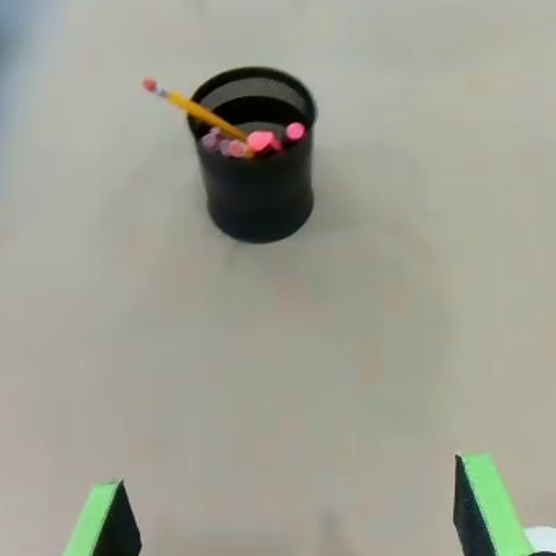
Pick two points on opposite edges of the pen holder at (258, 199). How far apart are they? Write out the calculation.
Actual size ≈ 12.5 cm
Opposite edges: (251, 67), (251, 242)
Size in the image = 242 − 67 = 175 px
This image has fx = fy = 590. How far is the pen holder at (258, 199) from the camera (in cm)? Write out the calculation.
Depth = focal length × actual size ÷ size in the image = 590 × 12.5 ÷ 175 = 42.1 cm
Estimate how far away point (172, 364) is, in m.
0.40
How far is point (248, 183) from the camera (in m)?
0.37
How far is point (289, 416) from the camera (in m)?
0.39
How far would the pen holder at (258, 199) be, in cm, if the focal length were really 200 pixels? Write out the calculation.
Depth = focal length × actual size ÷ size in the image = 200 × 12.5 ÷ 175 = 14.3 cm
